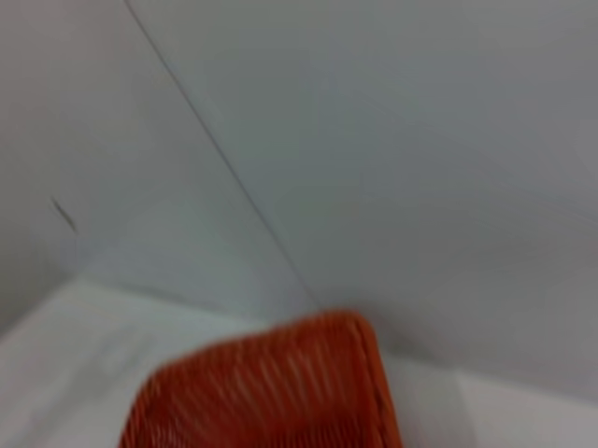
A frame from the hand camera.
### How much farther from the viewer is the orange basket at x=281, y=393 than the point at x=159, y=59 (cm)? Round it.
8 cm behind.

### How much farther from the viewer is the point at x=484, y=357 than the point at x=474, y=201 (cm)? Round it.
10 cm behind.

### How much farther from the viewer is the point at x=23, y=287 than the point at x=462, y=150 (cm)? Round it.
68 cm behind.

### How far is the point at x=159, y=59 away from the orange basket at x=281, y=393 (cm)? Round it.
roughly 26 cm

